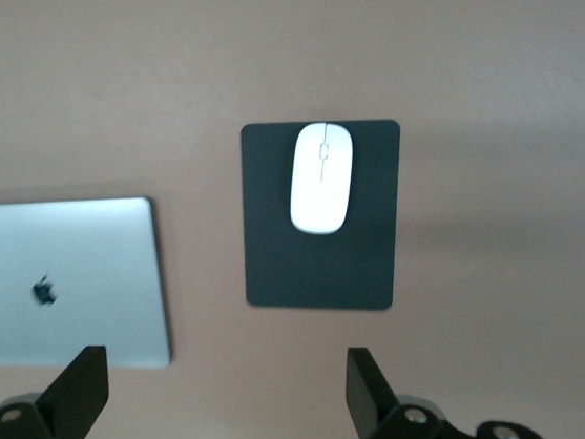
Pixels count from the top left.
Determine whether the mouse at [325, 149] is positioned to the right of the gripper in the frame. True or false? true
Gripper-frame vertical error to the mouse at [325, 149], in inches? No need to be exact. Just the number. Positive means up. 4
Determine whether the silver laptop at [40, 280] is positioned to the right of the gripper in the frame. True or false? false
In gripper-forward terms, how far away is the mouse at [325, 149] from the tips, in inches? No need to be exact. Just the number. 10
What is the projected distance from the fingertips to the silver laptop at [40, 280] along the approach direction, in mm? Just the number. 331
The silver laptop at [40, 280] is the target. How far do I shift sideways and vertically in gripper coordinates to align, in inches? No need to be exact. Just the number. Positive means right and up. [-10, -2]
